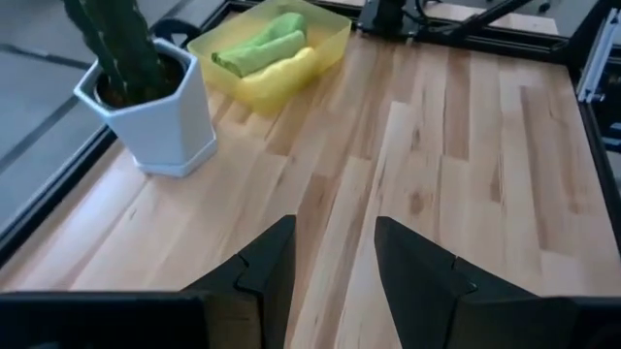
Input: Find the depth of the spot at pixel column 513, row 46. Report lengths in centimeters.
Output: 62.3 centimeters.
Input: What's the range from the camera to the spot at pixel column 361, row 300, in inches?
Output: I'd say 14.2 inches.
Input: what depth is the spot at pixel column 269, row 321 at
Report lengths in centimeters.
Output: 6.4 centimeters.
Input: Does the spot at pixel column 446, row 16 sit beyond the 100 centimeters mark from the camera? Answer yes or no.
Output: No
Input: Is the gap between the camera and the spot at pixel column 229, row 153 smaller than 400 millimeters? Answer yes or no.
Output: No
